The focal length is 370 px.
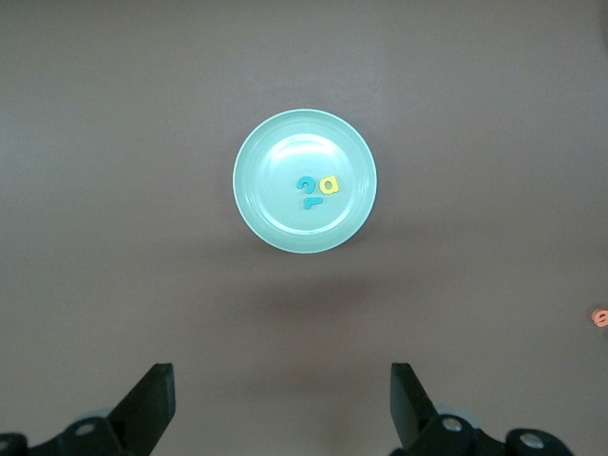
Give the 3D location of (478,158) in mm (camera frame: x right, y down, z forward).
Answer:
(243, -105, 519)

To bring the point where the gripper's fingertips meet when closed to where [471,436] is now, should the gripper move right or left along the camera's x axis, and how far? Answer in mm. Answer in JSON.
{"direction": "right", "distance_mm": 55}

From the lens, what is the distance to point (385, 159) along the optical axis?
52.3 cm

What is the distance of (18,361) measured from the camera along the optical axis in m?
0.593

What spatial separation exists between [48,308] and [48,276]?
2.04 inches

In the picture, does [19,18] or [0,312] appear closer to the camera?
[19,18]

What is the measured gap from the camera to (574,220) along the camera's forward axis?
0.531 m

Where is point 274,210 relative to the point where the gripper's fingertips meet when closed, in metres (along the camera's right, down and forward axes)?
(-0.037, -0.094, 0.368)

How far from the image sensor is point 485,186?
20.70 inches

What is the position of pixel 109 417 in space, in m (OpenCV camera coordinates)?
(-0.062, 0.058, 0.115)

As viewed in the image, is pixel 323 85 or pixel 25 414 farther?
pixel 25 414

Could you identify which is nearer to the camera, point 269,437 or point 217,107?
point 217,107

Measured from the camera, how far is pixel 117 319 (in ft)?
1.887

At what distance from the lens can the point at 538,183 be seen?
52.3 cm

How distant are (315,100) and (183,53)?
0.193 meters

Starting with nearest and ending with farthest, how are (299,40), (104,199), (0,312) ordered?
(299,40)
(104,199)
(0,312)

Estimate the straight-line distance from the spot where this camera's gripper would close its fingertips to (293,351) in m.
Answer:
0.431

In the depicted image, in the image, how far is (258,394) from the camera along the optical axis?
1.943ft

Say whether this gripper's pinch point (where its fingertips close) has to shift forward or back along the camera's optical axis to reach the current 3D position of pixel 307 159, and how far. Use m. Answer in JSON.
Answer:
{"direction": "forward", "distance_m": 0.356}

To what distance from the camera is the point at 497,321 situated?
562mm

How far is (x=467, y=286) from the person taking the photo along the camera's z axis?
553 millimetres

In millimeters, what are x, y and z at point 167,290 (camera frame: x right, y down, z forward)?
(-214, 89, 565)

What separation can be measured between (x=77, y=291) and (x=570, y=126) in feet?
2.511

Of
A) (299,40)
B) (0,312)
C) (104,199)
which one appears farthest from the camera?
(0,312)

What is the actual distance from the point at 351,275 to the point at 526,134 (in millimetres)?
317

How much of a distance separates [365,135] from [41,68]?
463mm

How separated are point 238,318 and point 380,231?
25.4cm
